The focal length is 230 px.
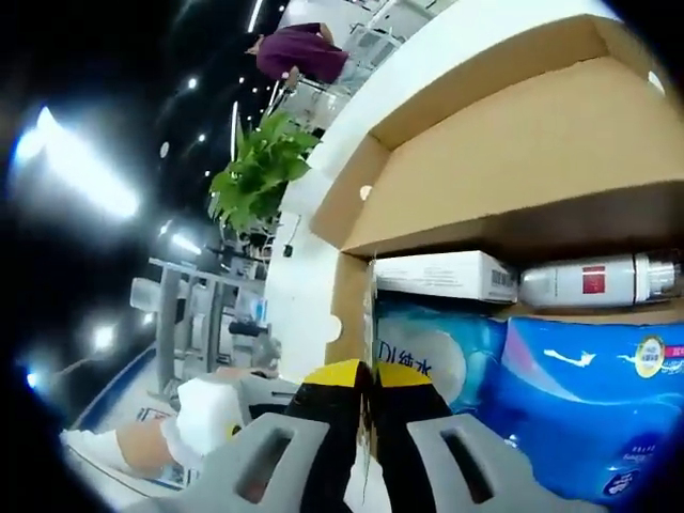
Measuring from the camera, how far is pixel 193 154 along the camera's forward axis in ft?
9.232

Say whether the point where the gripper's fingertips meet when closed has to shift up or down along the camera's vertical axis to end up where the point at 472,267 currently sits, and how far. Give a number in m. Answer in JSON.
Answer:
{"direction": "up", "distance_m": 0.051}

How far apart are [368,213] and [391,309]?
0.304ft

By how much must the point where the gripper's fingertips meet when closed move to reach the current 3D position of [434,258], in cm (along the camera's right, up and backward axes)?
(3.8, 5.7, -1.6)

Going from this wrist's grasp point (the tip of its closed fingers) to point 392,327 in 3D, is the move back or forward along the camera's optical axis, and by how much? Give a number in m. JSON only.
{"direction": "forward", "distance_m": 0.043}

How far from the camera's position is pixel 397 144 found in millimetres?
246

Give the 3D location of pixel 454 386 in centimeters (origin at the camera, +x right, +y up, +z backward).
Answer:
(5.6, -7.5, -11.1)

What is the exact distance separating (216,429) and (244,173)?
525 millimetres

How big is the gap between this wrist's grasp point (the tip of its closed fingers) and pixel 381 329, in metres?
0.054

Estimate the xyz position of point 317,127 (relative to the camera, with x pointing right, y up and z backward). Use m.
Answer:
(-1.101, 3.503, -5.134)

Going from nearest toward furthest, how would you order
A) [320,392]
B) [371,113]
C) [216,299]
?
[320,392] → [371,113] → [216,299]

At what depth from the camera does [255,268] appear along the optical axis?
14.663 ft

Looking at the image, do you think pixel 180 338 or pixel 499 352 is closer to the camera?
pixel 499 352

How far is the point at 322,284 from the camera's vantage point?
0.517m

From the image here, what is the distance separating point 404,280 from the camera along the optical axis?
0.543 ft

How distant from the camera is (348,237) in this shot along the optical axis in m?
0.219

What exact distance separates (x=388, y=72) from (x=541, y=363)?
76.9cm

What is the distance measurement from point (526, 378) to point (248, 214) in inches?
23.09

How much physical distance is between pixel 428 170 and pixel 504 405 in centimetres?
16.8

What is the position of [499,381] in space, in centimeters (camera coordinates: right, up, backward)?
(7.4, -6.3, -9.0)

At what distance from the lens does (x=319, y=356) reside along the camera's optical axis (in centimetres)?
44.0

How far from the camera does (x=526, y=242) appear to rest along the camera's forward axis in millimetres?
97

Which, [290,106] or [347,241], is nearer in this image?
[347,241]

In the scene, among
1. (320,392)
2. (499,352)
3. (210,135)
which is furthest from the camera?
(210,135)

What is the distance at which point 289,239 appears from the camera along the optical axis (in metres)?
1.076

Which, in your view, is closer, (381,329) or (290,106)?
(381,329)

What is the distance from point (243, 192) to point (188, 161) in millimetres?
3758
